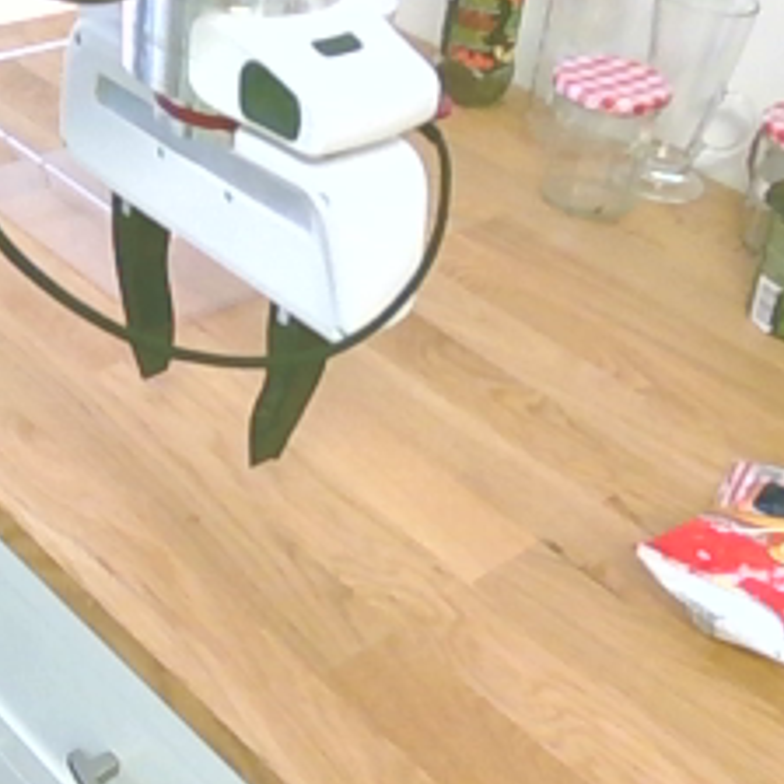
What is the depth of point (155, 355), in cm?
66.7
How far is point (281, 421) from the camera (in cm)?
60.9
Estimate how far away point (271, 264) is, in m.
0.549
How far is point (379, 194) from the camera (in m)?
0.506
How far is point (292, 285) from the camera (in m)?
0.544
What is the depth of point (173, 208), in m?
0.585
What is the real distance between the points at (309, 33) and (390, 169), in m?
0.058
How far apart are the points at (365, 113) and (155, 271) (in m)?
0.180
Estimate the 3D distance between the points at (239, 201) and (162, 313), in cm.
11.9
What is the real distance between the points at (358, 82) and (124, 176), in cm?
15.1
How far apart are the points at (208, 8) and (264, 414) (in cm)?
18.2
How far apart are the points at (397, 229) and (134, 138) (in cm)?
14.1
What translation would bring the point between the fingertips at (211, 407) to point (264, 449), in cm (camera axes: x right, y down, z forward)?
2.7, 2.0, -3.7
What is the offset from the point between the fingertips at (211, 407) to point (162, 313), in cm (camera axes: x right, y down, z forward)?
-2.4, -4.6, 0.3
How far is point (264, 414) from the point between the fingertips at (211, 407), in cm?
5.7
